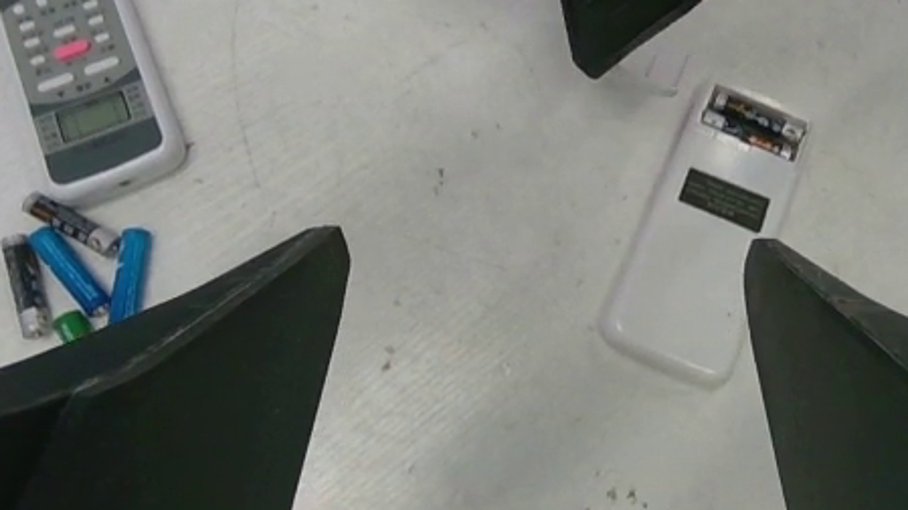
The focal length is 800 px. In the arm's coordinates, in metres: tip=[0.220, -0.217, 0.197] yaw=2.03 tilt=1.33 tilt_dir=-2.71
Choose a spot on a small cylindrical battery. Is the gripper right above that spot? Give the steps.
Small cylindrical battery: pixel (67, 221)
Going straight down, the gripper lands at: (513, 401)
Gap right in the picture ~ -0.184 m
Gap up in the picture ~ 0.062 m
Picture right, in the arm's axes = (cos(yaw), sin(yaw)) = (cos(2.03), sin(2.03)) = (-0.443, 0.896)
Picture up, in the arm's axes = (-sin(yaw), cos(yaw)) = (-0.896, -0.443)
Move = gap right * picture right + gap up * picture up = -0.184 * (-0.443, 0.896) + 0.062 * (-0.896, -0.443) = (0.026, -0.192) m
Goal = tip + move = (0.220, -0.217) + (0.026, -0.192) = (0.246, -0.409) m
Length of the move = sqrt(0.026**2 + (-0.192)**2) = 0.194 m
Lined up (within 0.02 m)? 0.194 >= 0.02, so no
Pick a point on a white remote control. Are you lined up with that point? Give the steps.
White remote control: pixel (108, 130)
Going straight down, the gripper lands at: (513, 401)
Gap right in the picture ~ -0.174 m
Gap up in the picture ~ 0.099 m
Picture right, in the arm's axes = (cos(yaw), sin(yaw)) = (cos(2.03), sin(2.03)) = (-0.443, 0.896)
Picture up, in the arm's axes = (-sin(yaw), cos(yaw)) = (-0.896, -0.443)
Move = gap right * picture right + gap up * picture up = -0.174 * (-0.443, 0.896) + 0.099 * (-0.896, -0.443) = (-0.012, -0.200) m
Goal = tip + move = (0.220, -0.217) + (-0.012, -0.200) = (0.208, -0.417) m
Length of the move = sqrt((-0.012)**2 + (-0.200)**2) = 0.200 m
Lined up (within 0.02 m)? 0.200 >= 0.02, so no
